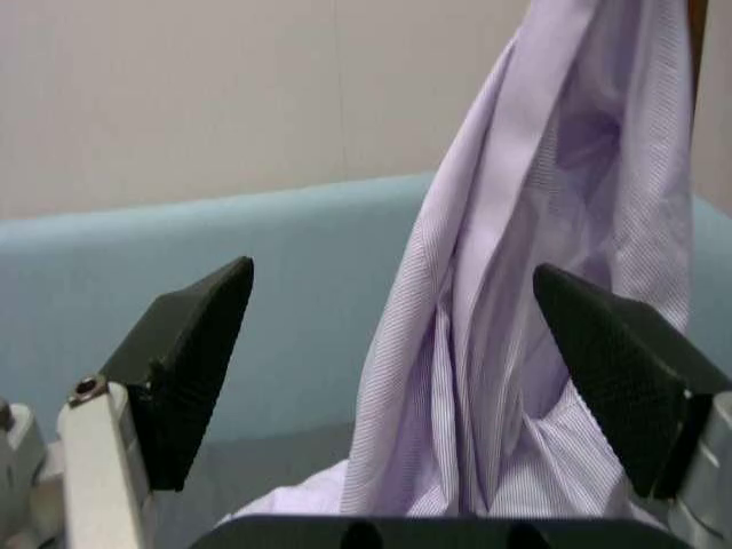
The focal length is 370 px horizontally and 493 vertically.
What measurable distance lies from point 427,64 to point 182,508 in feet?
2.671

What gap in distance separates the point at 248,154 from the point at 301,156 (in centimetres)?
11.9

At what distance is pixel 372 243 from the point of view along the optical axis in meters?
0.767

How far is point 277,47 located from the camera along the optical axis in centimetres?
82.1

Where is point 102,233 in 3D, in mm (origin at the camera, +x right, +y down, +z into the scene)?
(-513, -59, 738)

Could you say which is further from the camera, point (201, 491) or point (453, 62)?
point (453, 62)

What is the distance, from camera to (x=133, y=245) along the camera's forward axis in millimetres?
734

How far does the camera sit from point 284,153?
0.861 m

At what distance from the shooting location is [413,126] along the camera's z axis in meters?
0.876

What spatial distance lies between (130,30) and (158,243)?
0.355 m

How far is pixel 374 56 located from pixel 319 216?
1.035 feet

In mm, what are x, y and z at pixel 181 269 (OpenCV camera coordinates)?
(-359, -7, 745)

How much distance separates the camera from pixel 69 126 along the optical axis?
81.0cm

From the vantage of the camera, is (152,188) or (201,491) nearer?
(201,491)

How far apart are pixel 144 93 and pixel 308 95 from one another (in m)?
0.354

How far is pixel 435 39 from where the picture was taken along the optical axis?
0.848 m

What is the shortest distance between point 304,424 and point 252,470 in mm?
156

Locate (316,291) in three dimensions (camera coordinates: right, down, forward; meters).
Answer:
(-0.092, 0.026, 0.768)

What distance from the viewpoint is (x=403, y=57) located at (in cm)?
84.8

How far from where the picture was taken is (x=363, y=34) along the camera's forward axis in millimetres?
832
